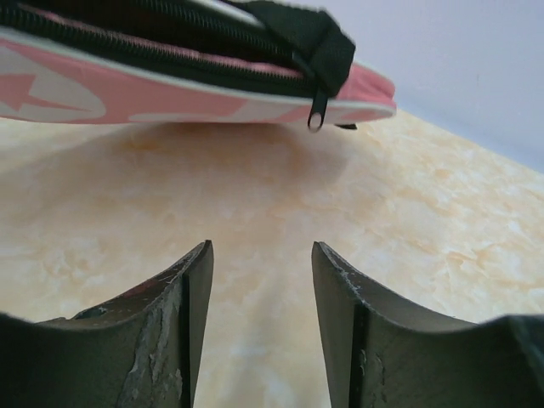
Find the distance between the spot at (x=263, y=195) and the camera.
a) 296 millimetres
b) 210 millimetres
a
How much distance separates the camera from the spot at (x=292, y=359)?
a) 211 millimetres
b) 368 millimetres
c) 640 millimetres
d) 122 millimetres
a
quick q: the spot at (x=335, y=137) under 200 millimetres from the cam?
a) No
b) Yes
a
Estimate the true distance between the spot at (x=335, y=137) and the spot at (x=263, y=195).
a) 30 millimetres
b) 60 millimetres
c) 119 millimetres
c
